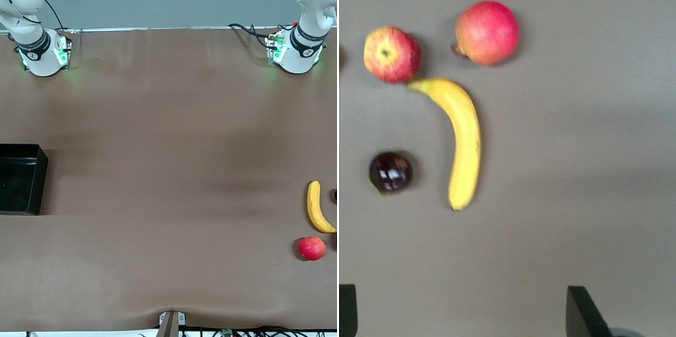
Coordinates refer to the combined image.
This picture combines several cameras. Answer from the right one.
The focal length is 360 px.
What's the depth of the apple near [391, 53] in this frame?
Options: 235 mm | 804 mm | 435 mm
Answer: 435 mm
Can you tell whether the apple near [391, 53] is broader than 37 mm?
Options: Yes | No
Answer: Yes
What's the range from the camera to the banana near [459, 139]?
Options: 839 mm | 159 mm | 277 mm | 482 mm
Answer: 482 mm
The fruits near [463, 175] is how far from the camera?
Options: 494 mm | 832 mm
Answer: 494 mm
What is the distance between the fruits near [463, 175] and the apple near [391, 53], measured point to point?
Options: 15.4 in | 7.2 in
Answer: 7.2 in
